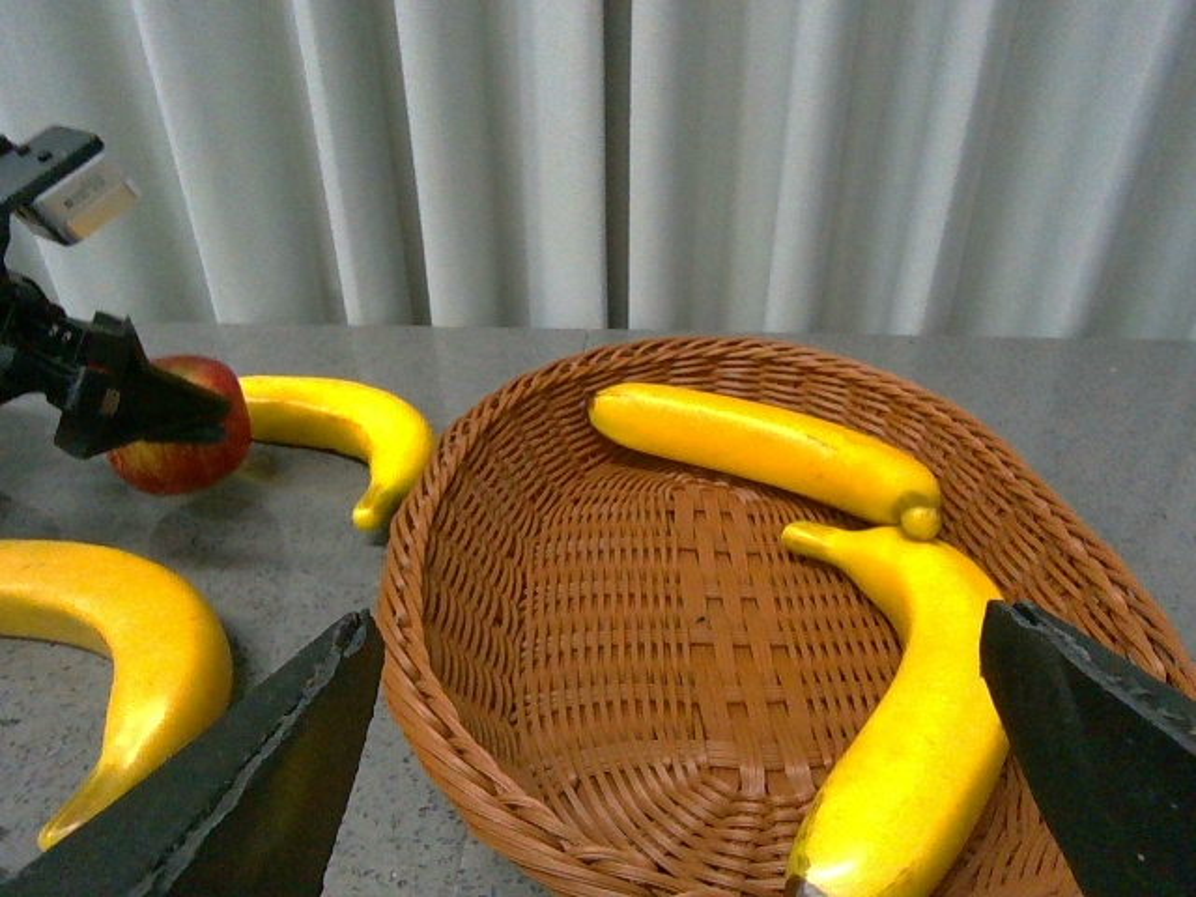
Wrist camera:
Question: The resting banana at pixel (798, 453) remains still. In the picture, must the banana basket at pixel (632, 692) travel down or up to get to it?
Answer: up

Question: Compared to the resting banana at pixel (798, 453), is the apple at pixel (163, 468) more to the left or to the right in this photo?
Answer: left

Question: is a 0.08 m opening between the fingers too small for the resting banana at pixel (798, 453)? Reply YES or NO.
Answer: NO

Question: Determine if the banana basket at pixel (632, 692) sits right or left of the apple at pixel (163, 468) in the picture.
Answer: right

Question: Tell me if the apple at pixel (163, 468) is up or down from the banana basket at pixel (632, 692) in this photo.
Answer: up

